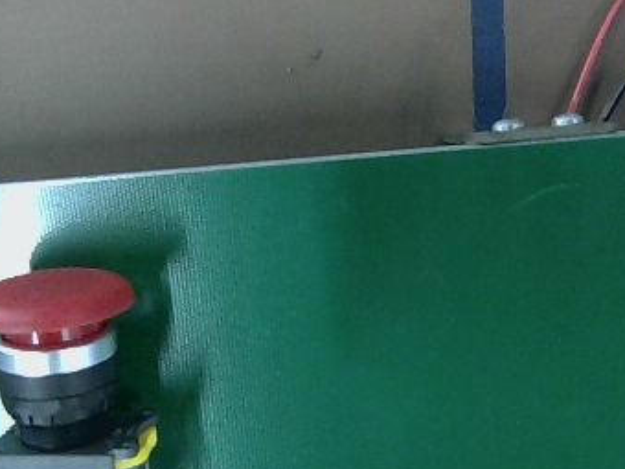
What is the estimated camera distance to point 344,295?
219mm

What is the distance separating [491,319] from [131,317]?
93 mm

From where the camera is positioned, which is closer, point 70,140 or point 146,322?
point 146,322

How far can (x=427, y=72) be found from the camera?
0.912ft

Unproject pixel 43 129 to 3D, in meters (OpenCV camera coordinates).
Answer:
(-0.092, -0.036, 0.289)

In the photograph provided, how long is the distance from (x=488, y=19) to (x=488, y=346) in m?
0.112

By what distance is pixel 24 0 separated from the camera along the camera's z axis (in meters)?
0.284

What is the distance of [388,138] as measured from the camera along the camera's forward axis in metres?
0.281

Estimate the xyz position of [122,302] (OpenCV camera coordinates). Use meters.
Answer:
(-0.047, 0.017, 0.210)

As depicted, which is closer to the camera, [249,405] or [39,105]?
[249,405]

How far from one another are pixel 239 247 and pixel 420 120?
0.297ft

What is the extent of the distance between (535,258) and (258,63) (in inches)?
4.61

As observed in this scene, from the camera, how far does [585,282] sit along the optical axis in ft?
0.704

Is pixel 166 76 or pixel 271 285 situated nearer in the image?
pixel 271 285

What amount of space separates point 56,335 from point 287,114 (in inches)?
4.58

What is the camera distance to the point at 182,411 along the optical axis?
0.742 ft

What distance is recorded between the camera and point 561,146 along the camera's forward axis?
20.9 cm

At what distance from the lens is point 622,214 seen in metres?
0.211

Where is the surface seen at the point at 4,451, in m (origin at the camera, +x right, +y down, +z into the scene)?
(-0.073, 0.051, 0.199)

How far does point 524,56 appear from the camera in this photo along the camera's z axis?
10.84 inches

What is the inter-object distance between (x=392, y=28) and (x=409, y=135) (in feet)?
0.114
